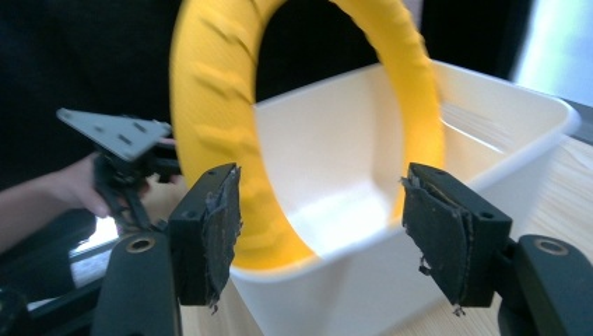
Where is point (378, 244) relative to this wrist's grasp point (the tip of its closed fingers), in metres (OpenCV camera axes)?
(0.035, 0.034, 0.049)

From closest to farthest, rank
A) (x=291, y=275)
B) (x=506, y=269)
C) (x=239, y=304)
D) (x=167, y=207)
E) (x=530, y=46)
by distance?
(x=506, y=269) < (x=291, y=275) < (x=239, y=304) < (x=167, y=207) < (x=530, y=46)

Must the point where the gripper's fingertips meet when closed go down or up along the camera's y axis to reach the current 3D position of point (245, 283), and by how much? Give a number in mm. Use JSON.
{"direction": "down", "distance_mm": 53}

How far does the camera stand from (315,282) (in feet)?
0.518

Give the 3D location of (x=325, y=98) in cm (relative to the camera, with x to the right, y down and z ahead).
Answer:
(3.1, -7.2, 31.9)

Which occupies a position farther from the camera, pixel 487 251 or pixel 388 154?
pixel 388 154

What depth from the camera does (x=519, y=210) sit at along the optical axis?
240 millimetres

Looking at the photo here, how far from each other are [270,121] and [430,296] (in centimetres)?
21.2

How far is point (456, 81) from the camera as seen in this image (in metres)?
0.285

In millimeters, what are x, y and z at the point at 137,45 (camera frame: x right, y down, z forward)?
(-574, -443, 1096)

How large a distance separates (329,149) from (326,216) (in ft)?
0.261

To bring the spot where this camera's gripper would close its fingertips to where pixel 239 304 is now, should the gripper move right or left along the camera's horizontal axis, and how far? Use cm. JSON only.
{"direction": "left", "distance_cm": 6.3}

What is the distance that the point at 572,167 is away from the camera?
36.0 cm

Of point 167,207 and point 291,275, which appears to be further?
point 167,207

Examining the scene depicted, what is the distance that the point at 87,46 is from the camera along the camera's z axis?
1.029 metres

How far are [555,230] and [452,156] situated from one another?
0.393ft

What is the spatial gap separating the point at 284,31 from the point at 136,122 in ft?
3.443

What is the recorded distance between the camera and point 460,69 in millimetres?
279

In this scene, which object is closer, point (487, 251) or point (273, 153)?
point (487, 251)

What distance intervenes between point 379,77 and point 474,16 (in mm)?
1047

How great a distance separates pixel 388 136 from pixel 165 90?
110.6 cm

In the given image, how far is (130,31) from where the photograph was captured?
106.3 centimetres

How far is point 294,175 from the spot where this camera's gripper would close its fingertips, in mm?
234

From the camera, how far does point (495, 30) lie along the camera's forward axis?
106.4cm

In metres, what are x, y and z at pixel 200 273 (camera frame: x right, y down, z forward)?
(-0.023, 0.025, 0.073)

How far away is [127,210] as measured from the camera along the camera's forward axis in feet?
1.043

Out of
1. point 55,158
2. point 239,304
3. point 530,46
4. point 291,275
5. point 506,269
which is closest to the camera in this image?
point 506,269
